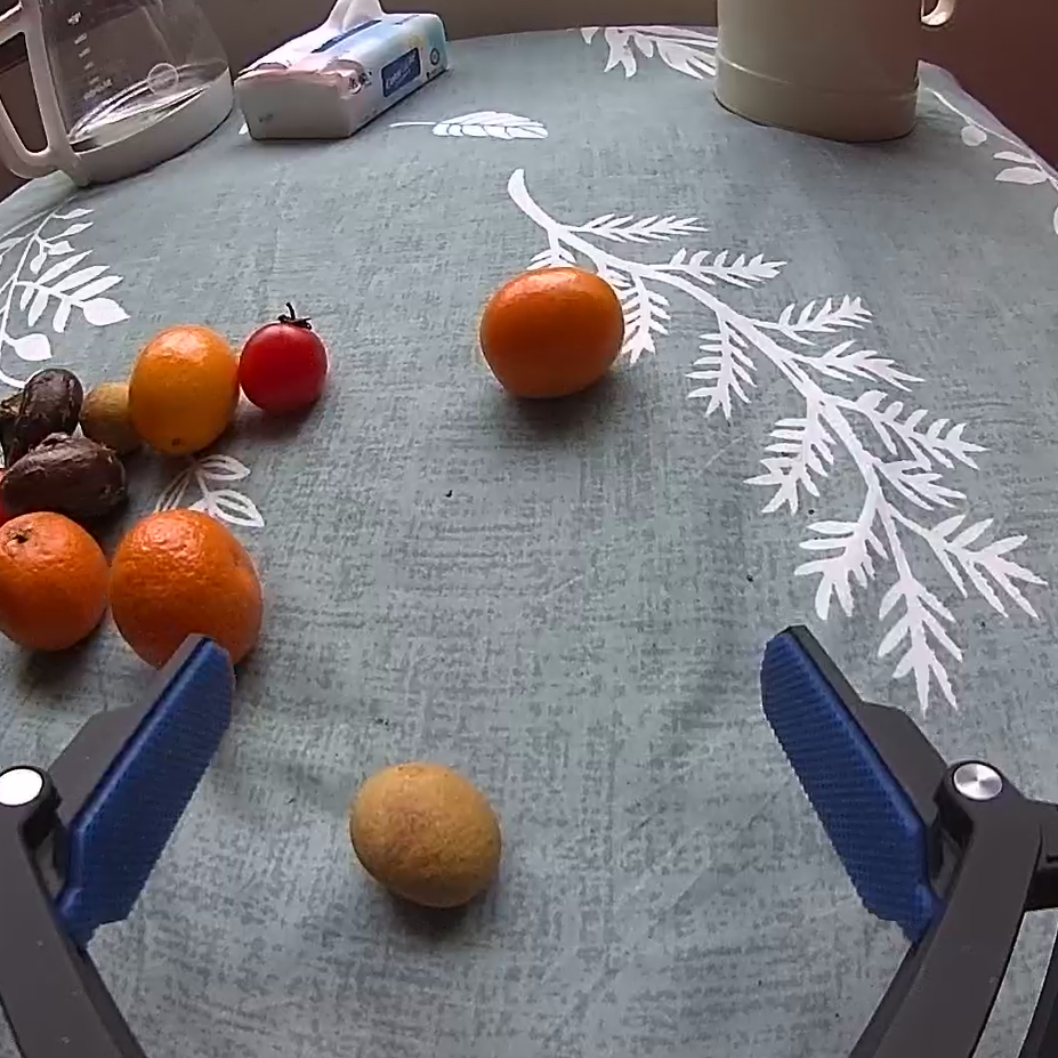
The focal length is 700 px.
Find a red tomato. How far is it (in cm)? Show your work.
Location: (284, 355)
Endpoints: (246, 396), (320, 339)
Apparent span = √((320 − 246)² + (396 − 339)²) = 93 px
True span ≈ 3.0 cm
Depth = focal length × true span / apparent span = 700 × 3.0 / 93 = 22.6 cm
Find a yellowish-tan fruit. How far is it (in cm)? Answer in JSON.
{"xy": [423, 829], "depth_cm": 10.8}
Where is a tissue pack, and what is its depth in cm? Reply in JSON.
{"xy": [334, 77], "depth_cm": 37.1}
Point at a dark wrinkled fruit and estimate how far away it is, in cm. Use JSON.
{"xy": [69, 474], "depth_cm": 17.9}
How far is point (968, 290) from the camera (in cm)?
21.6
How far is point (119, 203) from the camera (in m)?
0.390
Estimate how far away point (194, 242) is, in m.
0.320
